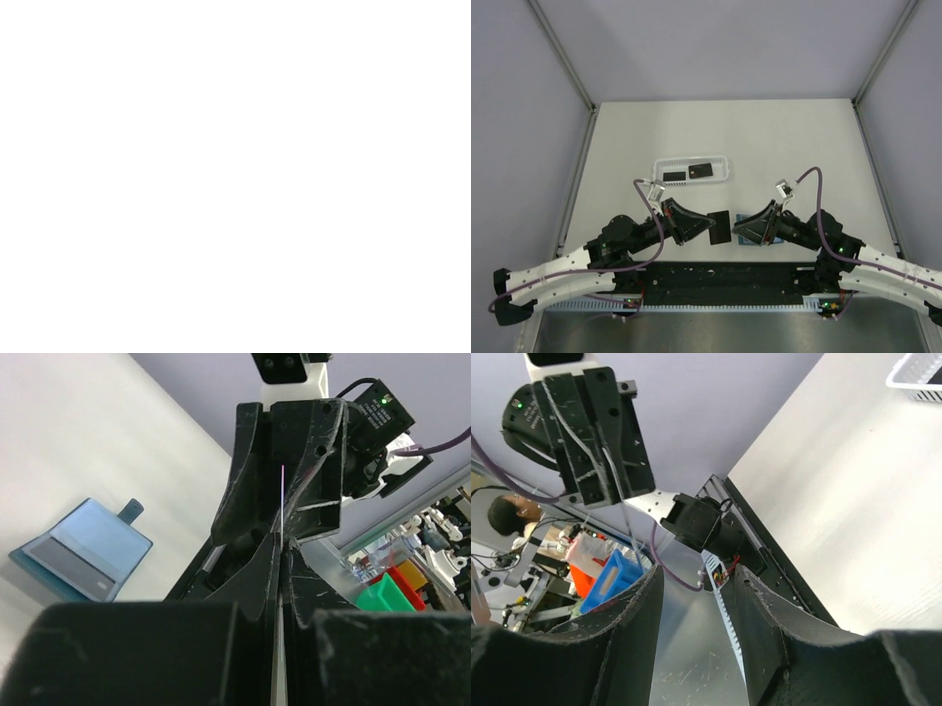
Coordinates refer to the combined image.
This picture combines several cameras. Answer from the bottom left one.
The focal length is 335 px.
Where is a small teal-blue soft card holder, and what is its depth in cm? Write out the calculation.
Pixel: (82, 552)
Opposite edges: (65, 516), (117, 591)
Span in pixels = sqrt((117 - 65)^2 + (591 - 516)^2) = 91 px
Real span: about 11.1 cm
Distance = focal length * real span / span in pixels = 335 * 11.1 / 91 = 40.9 cm
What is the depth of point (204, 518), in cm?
58.5
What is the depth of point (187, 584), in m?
0.474
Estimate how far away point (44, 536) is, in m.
0.357
